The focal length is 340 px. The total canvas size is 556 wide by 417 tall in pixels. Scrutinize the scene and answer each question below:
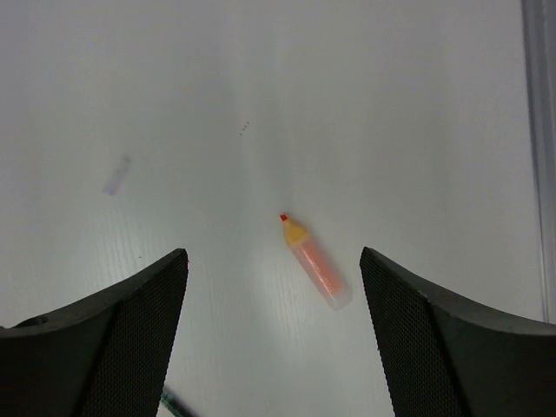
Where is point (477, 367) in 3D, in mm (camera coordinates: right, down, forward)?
(37, 29, 62)

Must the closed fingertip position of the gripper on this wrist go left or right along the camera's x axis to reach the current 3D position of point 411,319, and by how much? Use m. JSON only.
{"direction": "right", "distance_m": 0.039}

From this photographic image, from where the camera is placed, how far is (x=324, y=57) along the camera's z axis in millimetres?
317

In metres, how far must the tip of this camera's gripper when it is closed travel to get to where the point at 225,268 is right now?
0.17

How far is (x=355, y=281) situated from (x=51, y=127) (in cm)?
31.0

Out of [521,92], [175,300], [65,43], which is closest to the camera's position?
[175,300]

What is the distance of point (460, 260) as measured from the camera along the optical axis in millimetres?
336

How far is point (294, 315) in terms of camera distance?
0.32 meters

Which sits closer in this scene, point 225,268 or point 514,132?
point 225,268

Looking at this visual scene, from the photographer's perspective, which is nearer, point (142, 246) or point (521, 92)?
point (142, 246)

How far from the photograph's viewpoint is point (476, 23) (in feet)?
1.08

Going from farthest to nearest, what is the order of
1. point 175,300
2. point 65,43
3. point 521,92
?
point 521,92 → point 65,43 → point 175,300

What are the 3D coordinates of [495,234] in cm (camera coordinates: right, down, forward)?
(22.1, 2.5, 33.9)

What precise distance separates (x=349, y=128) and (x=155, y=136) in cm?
17.9

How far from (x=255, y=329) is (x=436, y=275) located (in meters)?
0.18

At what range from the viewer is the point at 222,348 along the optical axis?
316 millimetres

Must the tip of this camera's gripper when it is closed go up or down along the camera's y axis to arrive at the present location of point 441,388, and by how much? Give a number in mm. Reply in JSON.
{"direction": "down", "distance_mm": 20}

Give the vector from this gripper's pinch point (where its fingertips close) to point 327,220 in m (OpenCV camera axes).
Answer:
(0.051, -0.011, 0.173)

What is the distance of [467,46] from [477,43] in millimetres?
11

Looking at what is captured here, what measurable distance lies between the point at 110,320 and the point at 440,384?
0.08m

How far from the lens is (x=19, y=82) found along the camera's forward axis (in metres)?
0.29

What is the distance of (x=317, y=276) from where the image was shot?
319 mm

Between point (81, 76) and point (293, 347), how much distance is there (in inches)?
12.35

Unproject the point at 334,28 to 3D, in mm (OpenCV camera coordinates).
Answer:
(55, -170, 317)

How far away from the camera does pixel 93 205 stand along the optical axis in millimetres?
301

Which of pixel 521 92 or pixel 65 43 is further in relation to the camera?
pixel 521 92

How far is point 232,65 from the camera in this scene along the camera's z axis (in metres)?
0.31
